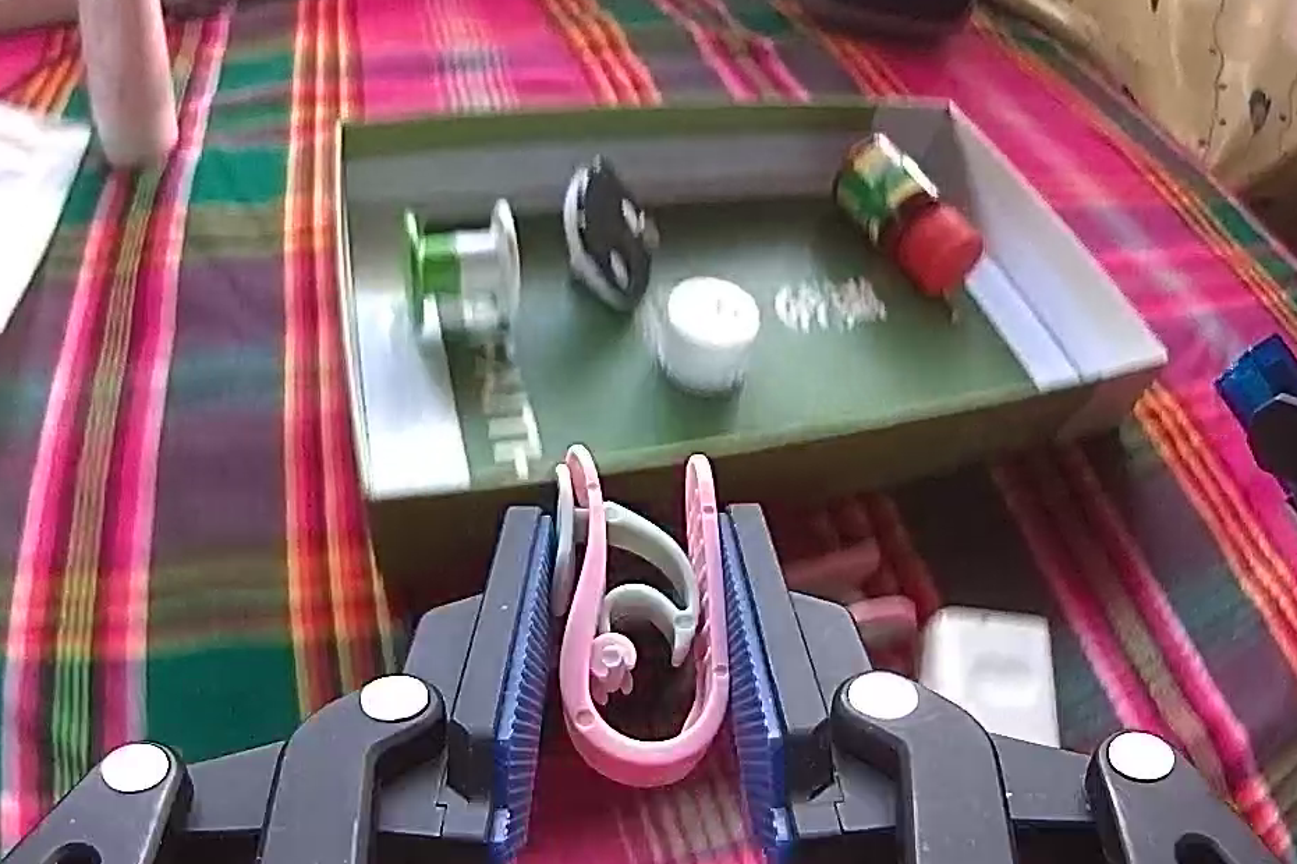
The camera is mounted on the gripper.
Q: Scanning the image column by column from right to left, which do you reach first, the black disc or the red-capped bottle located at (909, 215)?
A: the red-capped bottle
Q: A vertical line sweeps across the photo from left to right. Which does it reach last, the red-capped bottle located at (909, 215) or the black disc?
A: the red-capped bottle
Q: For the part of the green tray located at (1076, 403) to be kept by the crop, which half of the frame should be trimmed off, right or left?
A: left
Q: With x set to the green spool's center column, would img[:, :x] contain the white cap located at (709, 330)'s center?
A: no
